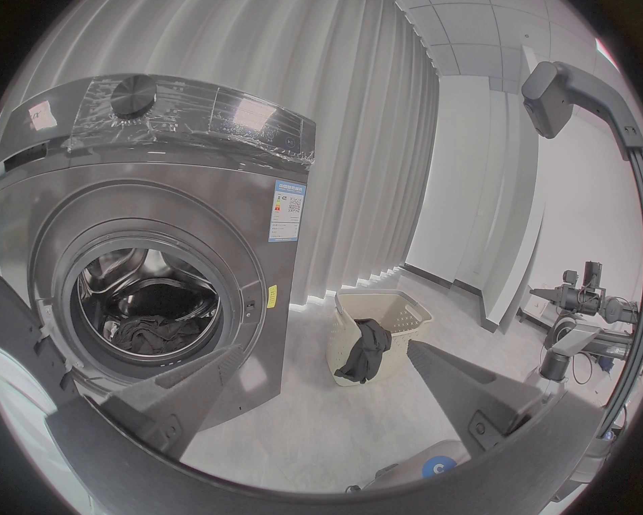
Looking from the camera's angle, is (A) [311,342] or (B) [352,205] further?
(B) [352,205]

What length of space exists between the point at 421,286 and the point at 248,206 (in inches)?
82.54

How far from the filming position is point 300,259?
100.8 cm

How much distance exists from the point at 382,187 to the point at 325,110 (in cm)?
70.4

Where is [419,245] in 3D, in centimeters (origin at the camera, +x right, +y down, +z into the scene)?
(132.8, -17.0, 220.1)

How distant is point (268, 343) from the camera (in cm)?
40.4

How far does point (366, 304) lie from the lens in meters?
0.79

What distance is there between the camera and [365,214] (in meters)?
1.28

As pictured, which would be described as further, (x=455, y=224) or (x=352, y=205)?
(x=455, y=224)

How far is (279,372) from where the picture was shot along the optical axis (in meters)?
0.49

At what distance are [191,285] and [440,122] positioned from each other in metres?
2.97

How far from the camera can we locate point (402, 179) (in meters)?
1.45

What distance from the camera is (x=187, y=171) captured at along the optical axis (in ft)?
0.59

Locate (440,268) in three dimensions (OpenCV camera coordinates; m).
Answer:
(1.573, 0.148, 2.051)

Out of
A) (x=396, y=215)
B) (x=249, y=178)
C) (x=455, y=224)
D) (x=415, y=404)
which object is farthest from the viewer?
(x=455, y=224)

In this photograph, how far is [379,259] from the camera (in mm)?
1724

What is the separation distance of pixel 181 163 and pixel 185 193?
0.04m

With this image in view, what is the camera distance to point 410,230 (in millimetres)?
2116

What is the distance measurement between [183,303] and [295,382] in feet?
1.71

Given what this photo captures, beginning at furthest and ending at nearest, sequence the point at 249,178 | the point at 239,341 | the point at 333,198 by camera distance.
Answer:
the point at 333,198
the point at 239,341
the point at 249,178

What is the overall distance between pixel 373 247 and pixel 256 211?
139.7 cm

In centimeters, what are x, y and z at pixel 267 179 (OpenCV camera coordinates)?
(-8.7, -12.5, 26.0)

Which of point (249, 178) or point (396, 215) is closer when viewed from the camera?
point (249, 178)
